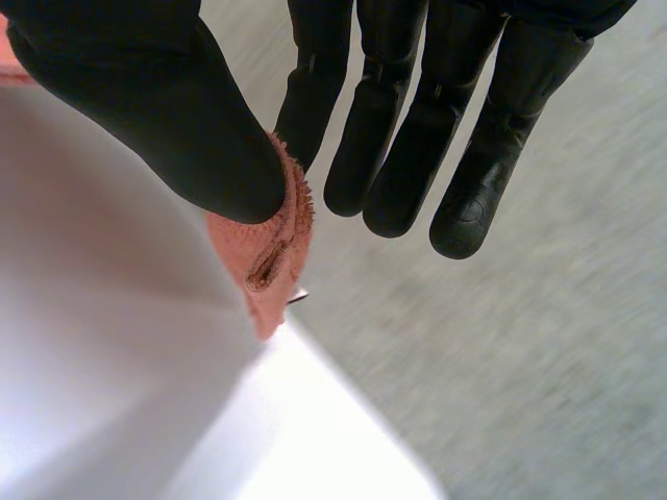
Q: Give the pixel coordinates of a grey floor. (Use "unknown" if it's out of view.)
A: (x=521, y=365)
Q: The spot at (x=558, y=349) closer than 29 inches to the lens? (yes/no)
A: Yes.
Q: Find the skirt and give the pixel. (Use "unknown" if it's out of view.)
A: unknown
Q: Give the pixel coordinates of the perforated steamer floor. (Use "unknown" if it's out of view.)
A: unknown
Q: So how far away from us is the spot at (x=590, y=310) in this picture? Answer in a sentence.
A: The z-distance from the camera to the spot at (x=590, y=310) is 21.0 inches.
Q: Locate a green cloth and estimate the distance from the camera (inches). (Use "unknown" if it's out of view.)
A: unknown
